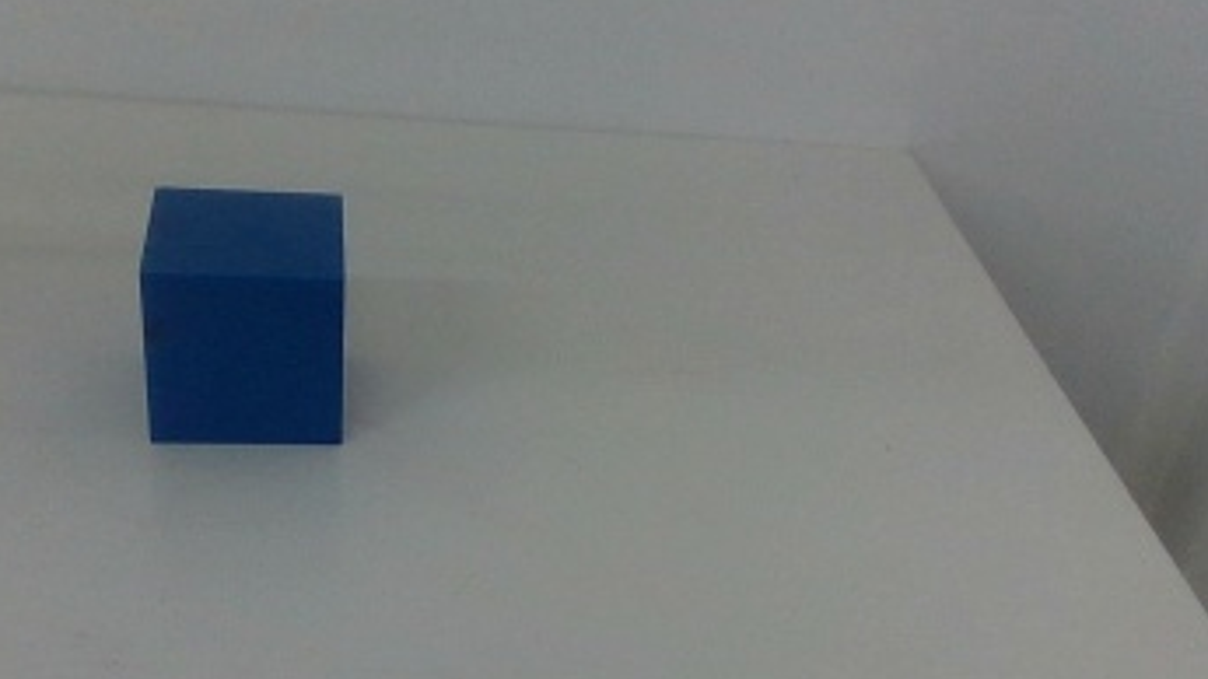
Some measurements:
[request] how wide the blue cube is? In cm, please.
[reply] 5cm or so.
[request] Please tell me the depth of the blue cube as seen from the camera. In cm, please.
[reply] Approximately 42cm.
